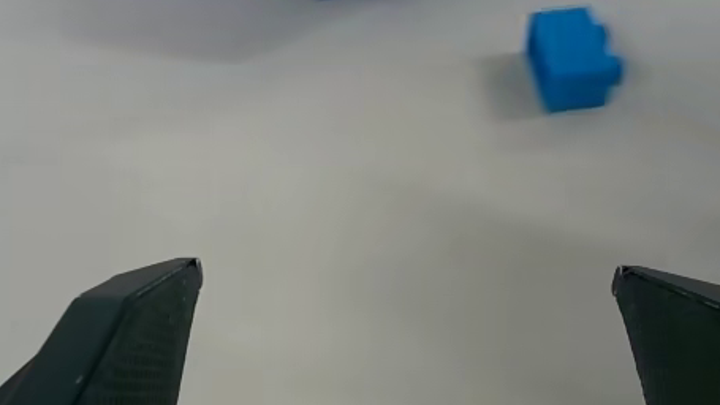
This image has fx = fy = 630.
Input: Depth estimate for the blue block, please.
Output: approximately 18.9 centimeters
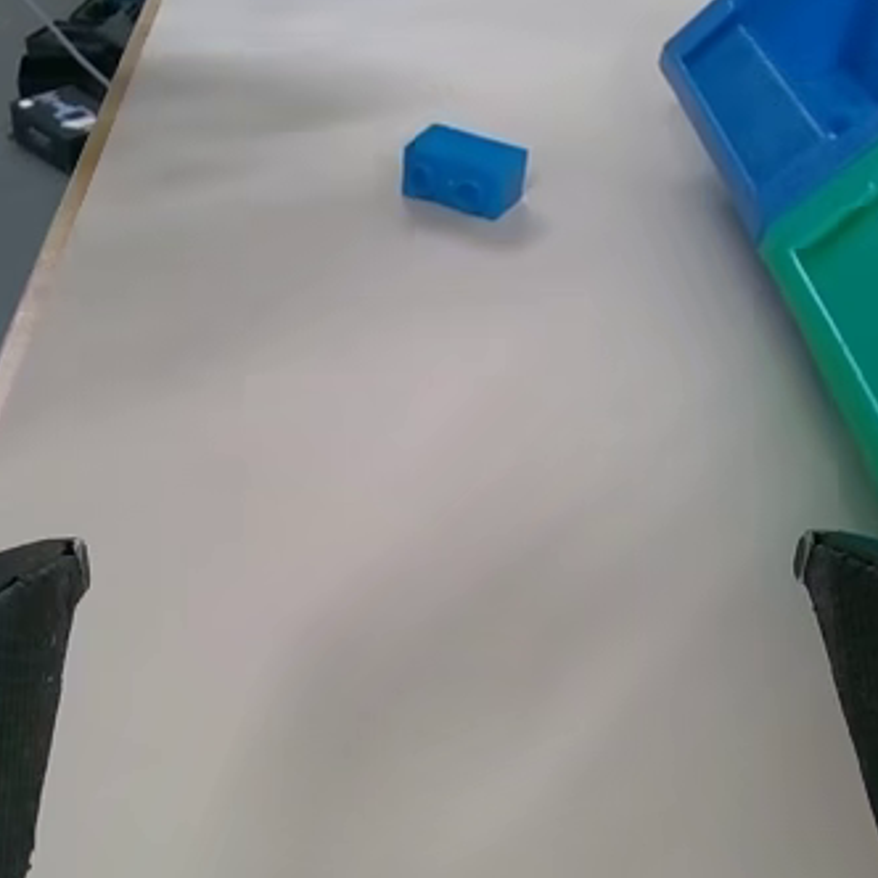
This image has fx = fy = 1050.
Input: Depth estimate for the blue block, please.
Output: approximately 29.0 centimeters
